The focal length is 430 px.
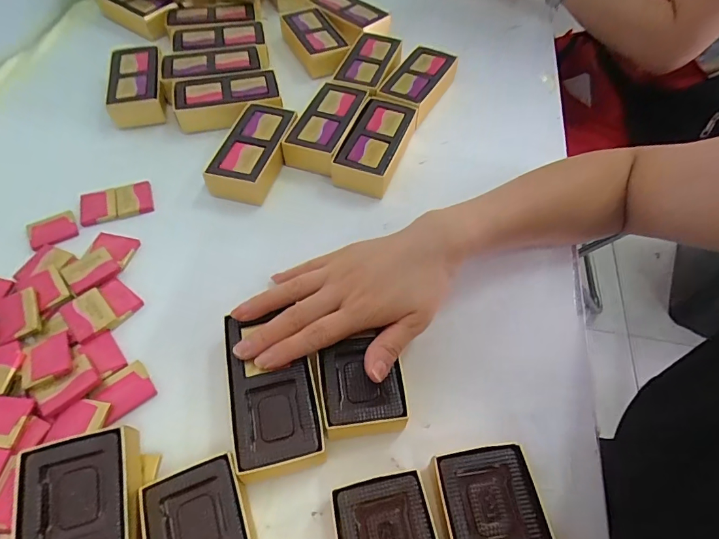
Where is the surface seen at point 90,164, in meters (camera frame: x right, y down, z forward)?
(-0.307, -0.120, 0.488)

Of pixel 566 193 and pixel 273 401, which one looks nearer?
pixel 273 401

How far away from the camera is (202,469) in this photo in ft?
0.86

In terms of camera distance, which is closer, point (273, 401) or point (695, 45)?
point (273, 401)

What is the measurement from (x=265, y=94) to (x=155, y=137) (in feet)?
0.46

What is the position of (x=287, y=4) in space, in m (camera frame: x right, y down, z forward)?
(-0.104, -0.385, 0.620)

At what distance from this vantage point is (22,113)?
46.5cm

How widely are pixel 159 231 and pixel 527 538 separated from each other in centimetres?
37.9

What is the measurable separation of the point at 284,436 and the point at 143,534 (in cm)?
9.2

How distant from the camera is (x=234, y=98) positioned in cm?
46.6

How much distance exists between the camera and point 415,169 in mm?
459

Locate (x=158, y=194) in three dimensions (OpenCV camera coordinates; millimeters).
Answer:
(-199, -74, 423)

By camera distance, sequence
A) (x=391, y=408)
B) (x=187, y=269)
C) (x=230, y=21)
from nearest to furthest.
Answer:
(x=391, y=408)
(x=187, y=269)
(x=230, y=21)

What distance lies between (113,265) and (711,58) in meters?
0.86

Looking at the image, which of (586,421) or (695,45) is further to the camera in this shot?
(695,45)

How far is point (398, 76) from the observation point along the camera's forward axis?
0.51 meters

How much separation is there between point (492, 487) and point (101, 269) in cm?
34.6

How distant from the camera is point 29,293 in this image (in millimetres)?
343

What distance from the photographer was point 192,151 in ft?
1.69

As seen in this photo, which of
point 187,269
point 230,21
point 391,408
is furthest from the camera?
point 230,21

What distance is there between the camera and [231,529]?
250 mm

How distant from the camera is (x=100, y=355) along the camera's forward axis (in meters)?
0.33

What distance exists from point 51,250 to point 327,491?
316mm
